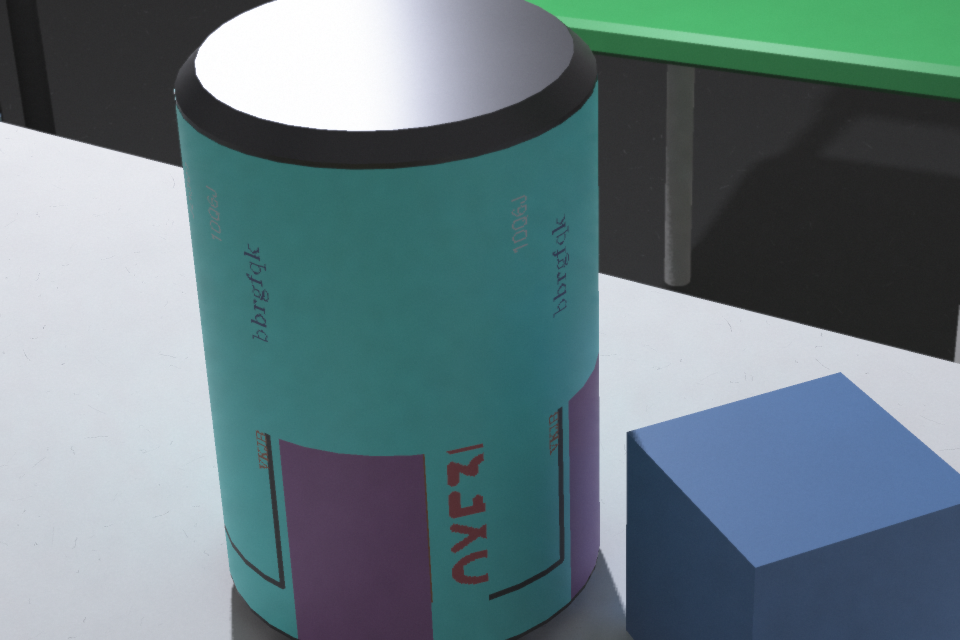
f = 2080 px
So how far is the can seen at (399, 311) from the spot at (28, 119)? I need it in inches. Return JSON.

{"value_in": 68.0}

camera to the can seen at (399, 311) distance pls
I need it in inches. Return JSON.

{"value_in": 13.6}

Let me know the depth of the spot at (141, 64). I need it in inches. Return JSON.

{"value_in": 111.8}

Please compare the spot at (268, 433) and the spot at (28, 119) and say which is nearer to the camera. Return JSON.

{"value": "spot at (268, 433)"}

Distance of the spot at (97, 159) from the lens? I need it in inches. Return JSON.

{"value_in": 23.0}

Let me know whether the spot at (857, 638) is farther from the camera than 6 in. Return JSON.

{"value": true}

Along the viewing direction, how far away is the spot at (477, 526)? I need it in inches. Return JSON.

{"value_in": 14.6}

Guess how far the spot at (685, 471) is from the lens. I need it in inches. Return JSON.

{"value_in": 14.3}

